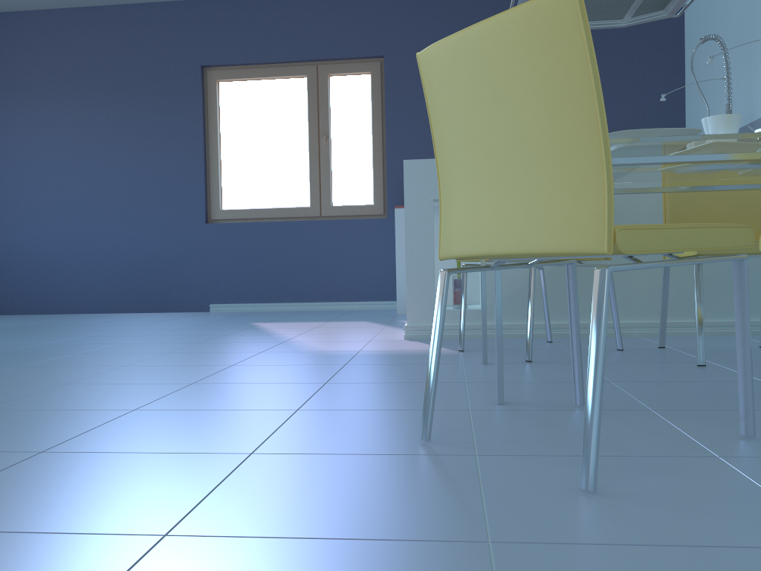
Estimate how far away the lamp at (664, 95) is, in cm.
423.1
